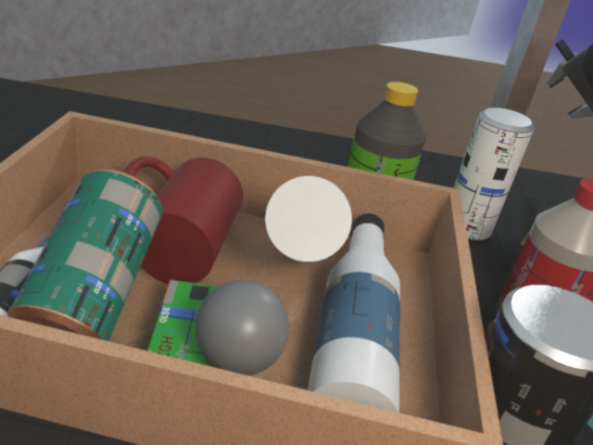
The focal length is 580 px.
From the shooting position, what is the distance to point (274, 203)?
0.401 metres

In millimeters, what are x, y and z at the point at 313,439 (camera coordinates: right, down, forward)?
(10, 126, 339)

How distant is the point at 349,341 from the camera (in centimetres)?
39.1

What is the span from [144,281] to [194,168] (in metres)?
0.112

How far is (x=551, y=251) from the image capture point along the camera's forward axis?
1.563 ft

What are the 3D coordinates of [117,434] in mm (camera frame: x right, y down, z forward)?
(-115, 136, 367)

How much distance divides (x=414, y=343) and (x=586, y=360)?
0.162 m

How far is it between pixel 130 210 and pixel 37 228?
0.185 meters

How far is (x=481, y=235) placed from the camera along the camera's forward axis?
63.2 cm

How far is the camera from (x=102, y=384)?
1.129 ft

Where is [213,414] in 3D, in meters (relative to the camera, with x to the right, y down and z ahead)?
(-0.049, 0.113, 0.342)

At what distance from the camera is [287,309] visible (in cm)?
49.7

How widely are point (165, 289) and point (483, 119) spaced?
34.5 centimetres

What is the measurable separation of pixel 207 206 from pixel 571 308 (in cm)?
27.9

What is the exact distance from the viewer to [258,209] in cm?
60.7

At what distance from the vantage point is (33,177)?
1.731 ft

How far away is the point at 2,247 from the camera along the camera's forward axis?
49.8 cm
